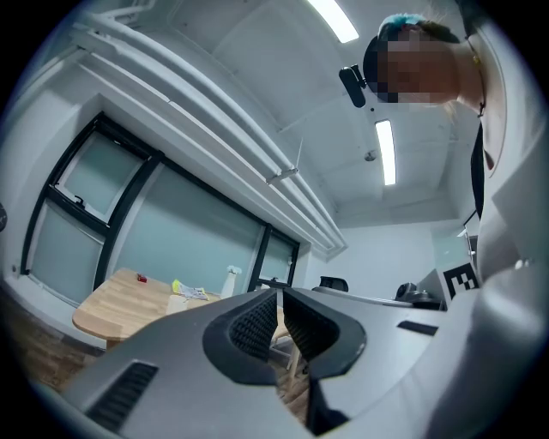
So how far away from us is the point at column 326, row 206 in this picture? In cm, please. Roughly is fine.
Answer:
299
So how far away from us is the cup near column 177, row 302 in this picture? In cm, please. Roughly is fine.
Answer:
39
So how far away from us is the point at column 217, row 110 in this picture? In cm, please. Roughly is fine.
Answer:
79
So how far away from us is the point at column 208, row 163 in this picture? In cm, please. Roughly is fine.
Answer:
109
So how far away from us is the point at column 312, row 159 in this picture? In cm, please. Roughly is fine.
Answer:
236
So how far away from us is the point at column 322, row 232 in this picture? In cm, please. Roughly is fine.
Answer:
242
